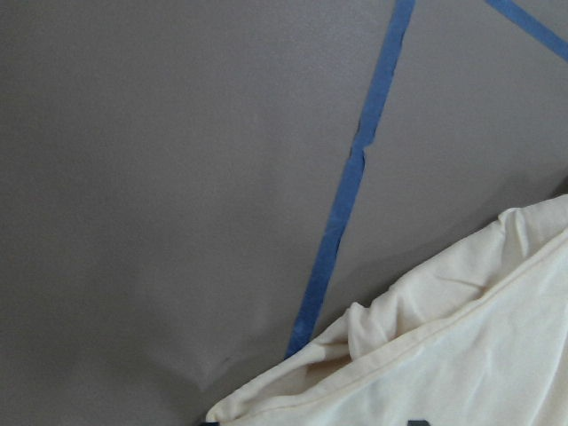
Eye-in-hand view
the spot at pixel column 290, row 364 camera depth (m) = 0.161
the spot at pixel column 82, row 358 or the spot at pixel column 433, row 194 farther away = spot at pixel column 433, row 194
the spot at pixel column 438, row 238 depth (m) = 0.201
camera-to-spot at pixel column 353, row 310 distance (m) = 0.171
